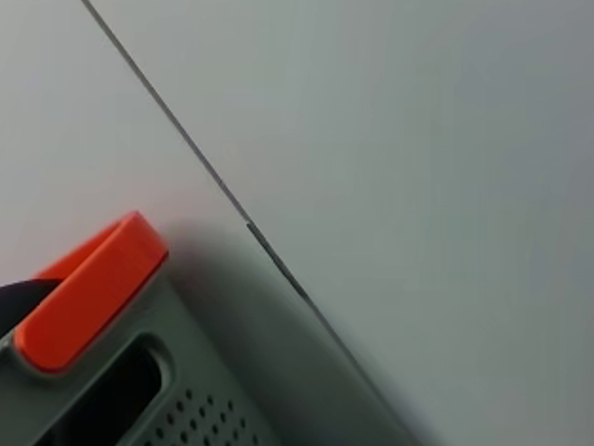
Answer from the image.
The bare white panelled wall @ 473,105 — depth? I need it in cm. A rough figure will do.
Close to 46 cm.

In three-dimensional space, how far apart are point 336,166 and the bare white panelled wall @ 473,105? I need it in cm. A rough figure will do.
Around 7 cm.

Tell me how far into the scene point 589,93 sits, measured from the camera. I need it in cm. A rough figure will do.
It's 44 cm away.

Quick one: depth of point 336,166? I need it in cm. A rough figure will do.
About 51 cm.

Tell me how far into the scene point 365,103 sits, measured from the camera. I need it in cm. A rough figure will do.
That's 49 cm.

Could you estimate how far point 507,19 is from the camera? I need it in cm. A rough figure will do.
44 cm, roughly.

